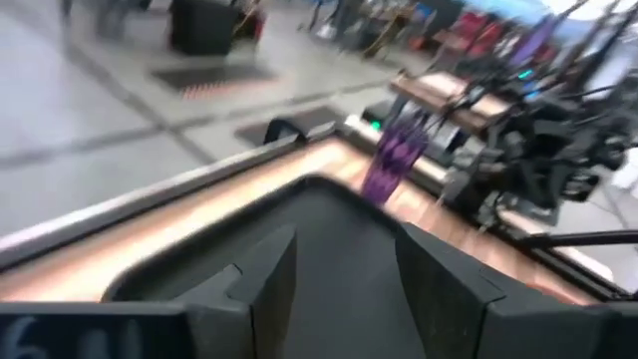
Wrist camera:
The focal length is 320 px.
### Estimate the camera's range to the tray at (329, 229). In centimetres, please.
The depth of the tray at (329, 229) is 53.3 centimetres.

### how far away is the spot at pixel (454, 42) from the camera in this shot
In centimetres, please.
The spot at pixel (454, 42) sits 480.5 centimetres from the camera.

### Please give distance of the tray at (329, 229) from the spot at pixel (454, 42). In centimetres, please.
The segment joining the tray at (329, 229) and the spot at pixel (454, 42) has a length of 518.5 centimetres.

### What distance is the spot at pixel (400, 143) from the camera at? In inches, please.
The spot at pixel (400, 143) lies at roughly 22.7 inches from the camera.

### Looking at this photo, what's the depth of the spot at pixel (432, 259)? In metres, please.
The distance between the lens and the spot at pixel (432, 259) is 0.079 metres.

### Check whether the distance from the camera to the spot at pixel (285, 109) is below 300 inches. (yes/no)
Yes.

